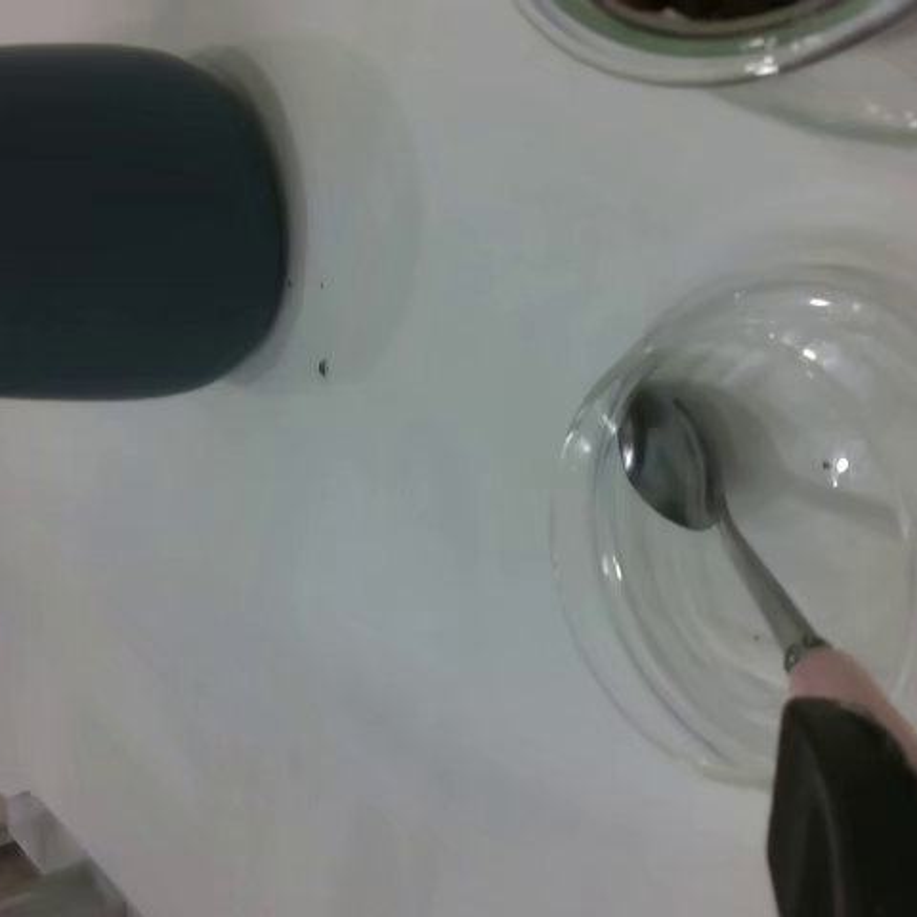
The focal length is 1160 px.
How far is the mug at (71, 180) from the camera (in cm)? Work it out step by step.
Actual span ≈ 8.9 cm
Endpoints: (71, 44), (71, 400)
Span in the image = 400 − 44 = 356 px
Depth = focal length × actual span ÷ span in the image = 1160 × 8.9 ÷ 356 = 29.0 cm
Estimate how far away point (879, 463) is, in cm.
19.1
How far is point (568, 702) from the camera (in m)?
0.256
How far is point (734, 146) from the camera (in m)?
0.203
